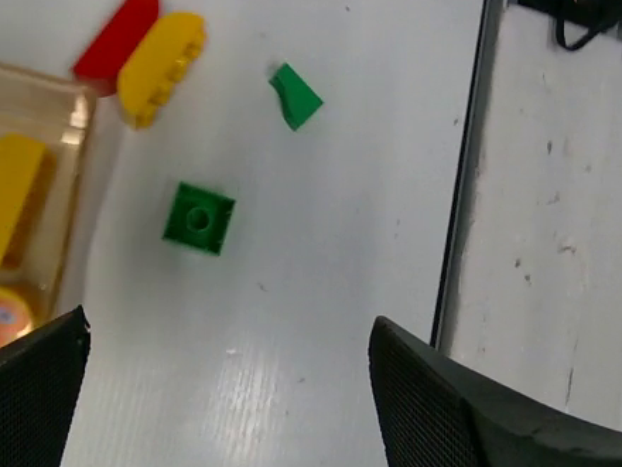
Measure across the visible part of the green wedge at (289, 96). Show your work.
Real size ≈ 3.4 cm
Edges: (271, 75), (309, 118)
Apparent size = sqrt((309 - 271)^2 + (118 - 75)^2) = 57 px
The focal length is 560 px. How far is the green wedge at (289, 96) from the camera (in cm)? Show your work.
Depth = focal length * real size / apparent size = 560 * 3.4 / 57 = 33.4 cm
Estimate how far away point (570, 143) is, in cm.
36.0
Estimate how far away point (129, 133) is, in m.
0.306
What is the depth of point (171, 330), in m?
0.307
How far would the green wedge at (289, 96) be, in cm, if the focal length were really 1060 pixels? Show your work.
Depth = focal length * real size / apparent size = 1060 * 3.4 / 57 = 63.2 cm
